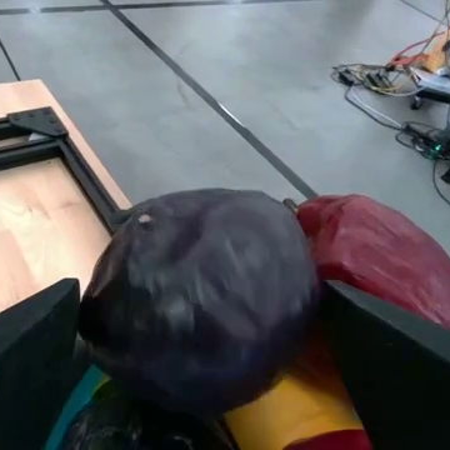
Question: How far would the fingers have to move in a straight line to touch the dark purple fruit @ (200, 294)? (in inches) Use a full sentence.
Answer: The dark purple fruit @ (200, 294) sits 0.9 inches from the gripper's fingertips.

